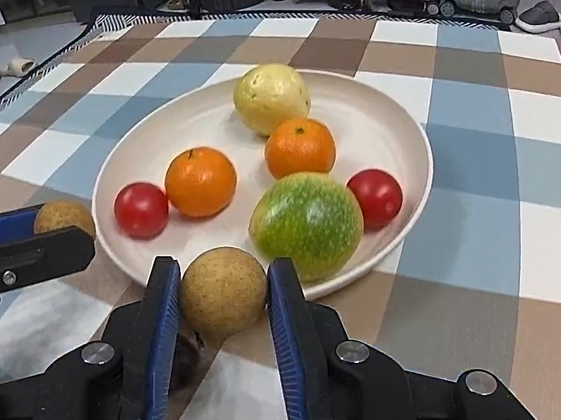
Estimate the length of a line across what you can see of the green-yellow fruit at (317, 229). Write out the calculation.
Physical size ≈ 4.9 cm
Opposite edges: (265, 193), (352, 253)
Size in the image = √((352 - 265)² + (253 - 193)²) = 106 px
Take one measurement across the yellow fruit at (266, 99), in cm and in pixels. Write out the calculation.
Physical size ≈ 4.9 cm
Opposite edges: (238, 113), (303, 81)
Size in the image = √((303 - 238)² + (113 - 81)²) = 72 px
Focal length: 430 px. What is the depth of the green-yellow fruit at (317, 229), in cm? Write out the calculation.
Depth = focal length · physical size / size in the image = 430 · 4.9 / 106 = 19.9 cm
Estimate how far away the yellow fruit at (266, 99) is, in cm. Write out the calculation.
Depth = focal length · physical size / size in the image = 430 · 4.9 / 72 = 29.3 cm
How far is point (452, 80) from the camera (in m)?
0.322
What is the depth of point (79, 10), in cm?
231.5
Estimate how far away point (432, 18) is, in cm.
149.2
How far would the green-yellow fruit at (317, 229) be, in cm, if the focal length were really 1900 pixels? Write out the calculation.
Depth = focal length · physical size / size in the image = 1900 · 4.9 / 106 = 87.8 cm
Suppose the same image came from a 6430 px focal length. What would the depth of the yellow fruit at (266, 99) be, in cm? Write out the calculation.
Depth = focal length · physical size / size in the image = 6430 · 4.9 / 72 = 437.6 cm
